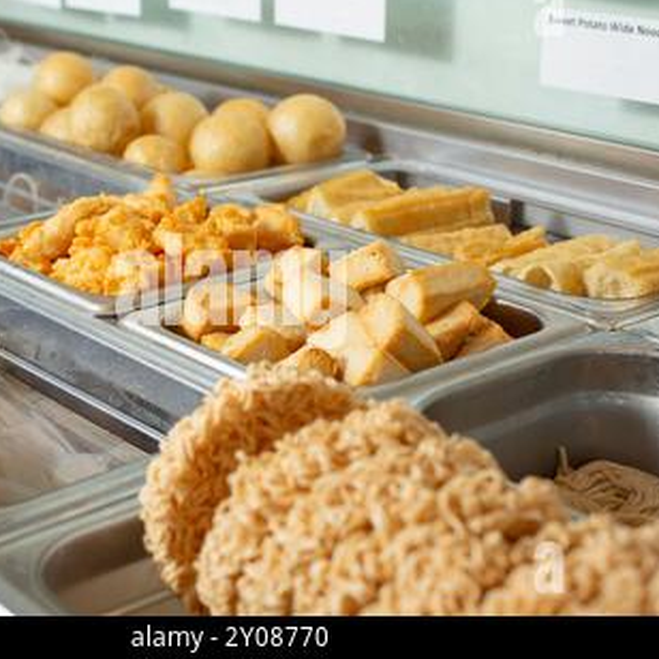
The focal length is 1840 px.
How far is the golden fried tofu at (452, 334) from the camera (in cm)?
76.0
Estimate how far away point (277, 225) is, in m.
0.86
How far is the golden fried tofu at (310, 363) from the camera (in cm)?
73.0
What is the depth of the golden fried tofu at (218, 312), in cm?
78.0
